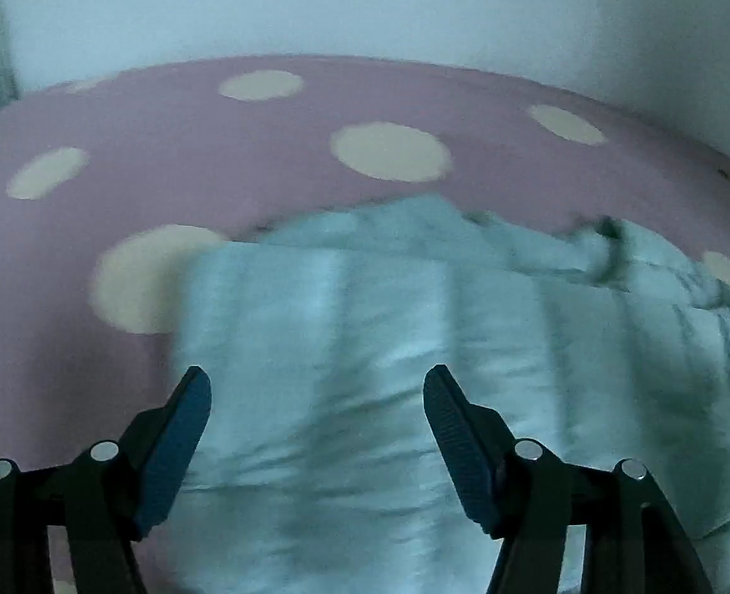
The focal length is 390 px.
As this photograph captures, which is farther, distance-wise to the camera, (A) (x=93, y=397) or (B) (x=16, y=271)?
(B) (x=16, y=271)

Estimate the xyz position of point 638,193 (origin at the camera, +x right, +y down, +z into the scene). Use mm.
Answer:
(325, -113, 364)

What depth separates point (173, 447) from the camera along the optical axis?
0.080 metres

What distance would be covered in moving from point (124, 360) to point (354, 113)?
33.8cm

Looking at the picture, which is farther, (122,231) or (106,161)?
(106,161)

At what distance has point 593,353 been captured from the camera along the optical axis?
204mm

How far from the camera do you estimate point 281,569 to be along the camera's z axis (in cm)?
12.1

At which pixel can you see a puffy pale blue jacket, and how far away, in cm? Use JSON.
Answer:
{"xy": [382, 374], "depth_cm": 18.6}

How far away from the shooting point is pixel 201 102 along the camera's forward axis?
16.11 inches

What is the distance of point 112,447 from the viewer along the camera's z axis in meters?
0.067

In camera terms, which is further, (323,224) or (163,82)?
(163,82)

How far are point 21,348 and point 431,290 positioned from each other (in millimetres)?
273

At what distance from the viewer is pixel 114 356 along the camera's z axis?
197 mm

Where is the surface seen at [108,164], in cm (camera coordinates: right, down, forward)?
(-26.1, -13.6, 32.1)

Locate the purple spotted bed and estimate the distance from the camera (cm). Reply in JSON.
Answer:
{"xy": [3, 260], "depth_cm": 23.0}

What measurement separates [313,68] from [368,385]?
0.475 meters

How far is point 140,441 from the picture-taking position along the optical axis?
2.87 inches

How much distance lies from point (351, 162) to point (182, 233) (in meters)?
0.159

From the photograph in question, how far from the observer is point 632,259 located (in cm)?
25.6
